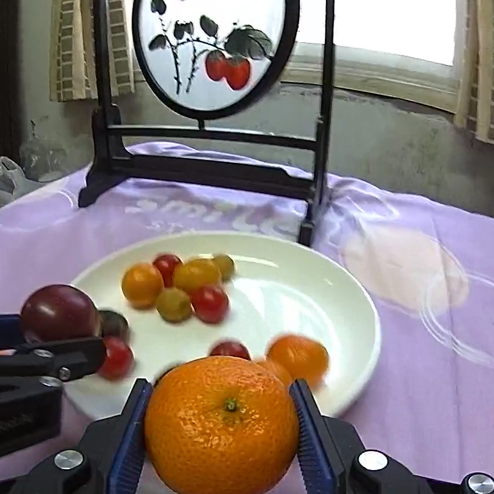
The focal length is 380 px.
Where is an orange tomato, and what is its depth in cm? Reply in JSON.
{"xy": [300, 355], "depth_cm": 23.5}
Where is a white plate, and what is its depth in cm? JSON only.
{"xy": [282, 288], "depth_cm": 34.7}
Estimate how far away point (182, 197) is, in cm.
53.9
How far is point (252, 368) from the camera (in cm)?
10.9
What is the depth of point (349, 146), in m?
1.000
